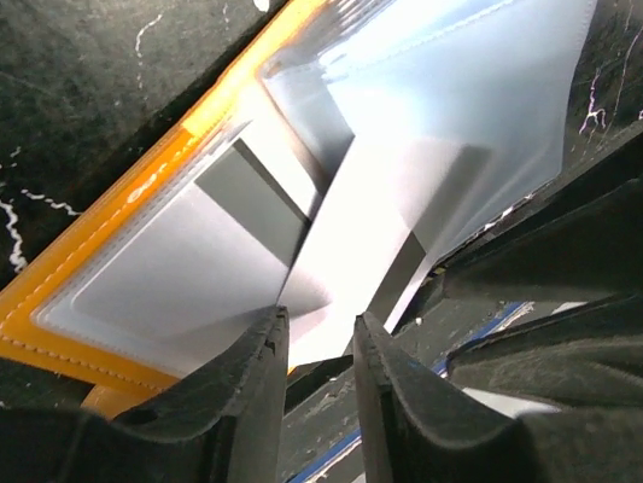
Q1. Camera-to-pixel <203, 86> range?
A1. 4.0 inches

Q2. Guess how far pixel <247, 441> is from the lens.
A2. 3.2 inches

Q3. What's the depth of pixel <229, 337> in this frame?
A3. 5.5 inches

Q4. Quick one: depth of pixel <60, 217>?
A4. 3.9 inches

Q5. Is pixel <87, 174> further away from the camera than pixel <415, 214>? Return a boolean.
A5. False

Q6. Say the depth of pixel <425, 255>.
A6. 6.6 inches

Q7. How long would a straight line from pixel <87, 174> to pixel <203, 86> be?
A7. 1.1 inches

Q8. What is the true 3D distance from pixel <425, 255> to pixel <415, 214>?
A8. 0.9 inches

